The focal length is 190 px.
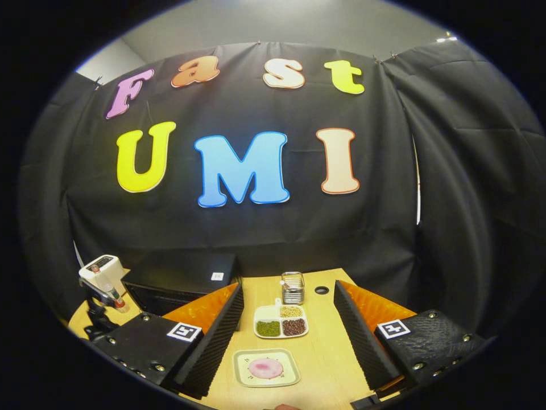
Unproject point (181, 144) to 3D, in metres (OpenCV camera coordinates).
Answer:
(-0.349, -0.256, 0.590)

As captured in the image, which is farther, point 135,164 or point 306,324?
point 135,164

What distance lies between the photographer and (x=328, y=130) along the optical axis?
0.606 m

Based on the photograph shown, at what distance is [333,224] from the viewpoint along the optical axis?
680mm

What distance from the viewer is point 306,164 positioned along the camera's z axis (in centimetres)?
63.0

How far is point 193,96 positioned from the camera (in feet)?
1.810

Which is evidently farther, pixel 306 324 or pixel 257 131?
pixel 257 131

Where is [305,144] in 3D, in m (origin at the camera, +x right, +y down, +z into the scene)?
(0.113, -0.246, 0.616)

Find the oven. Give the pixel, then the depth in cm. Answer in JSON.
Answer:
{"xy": [179, 276], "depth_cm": 41.9}

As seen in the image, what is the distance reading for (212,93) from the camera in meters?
0.555

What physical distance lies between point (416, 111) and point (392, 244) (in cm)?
69.2

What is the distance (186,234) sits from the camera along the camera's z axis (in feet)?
2.165

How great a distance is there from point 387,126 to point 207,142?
0.727 metres

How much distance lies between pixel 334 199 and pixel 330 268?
0.345m

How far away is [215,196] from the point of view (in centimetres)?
63.4

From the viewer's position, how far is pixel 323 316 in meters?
0.449

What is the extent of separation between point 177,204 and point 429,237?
1.067 meters
